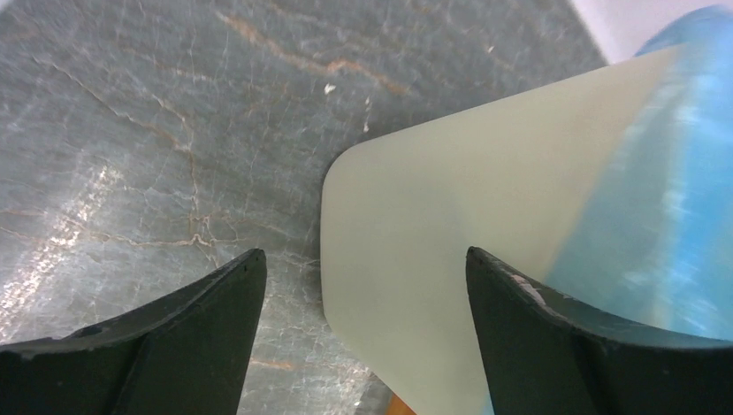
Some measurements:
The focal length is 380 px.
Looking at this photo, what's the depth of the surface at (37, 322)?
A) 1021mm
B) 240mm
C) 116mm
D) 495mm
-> B
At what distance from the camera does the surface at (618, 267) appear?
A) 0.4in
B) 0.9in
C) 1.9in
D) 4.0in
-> D
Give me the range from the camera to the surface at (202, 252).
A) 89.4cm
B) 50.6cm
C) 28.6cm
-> C
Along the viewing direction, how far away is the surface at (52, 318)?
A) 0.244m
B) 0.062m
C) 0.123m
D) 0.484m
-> A
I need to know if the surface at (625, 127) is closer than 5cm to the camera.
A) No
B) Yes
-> A
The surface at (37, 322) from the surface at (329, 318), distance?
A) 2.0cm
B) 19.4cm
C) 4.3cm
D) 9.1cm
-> B
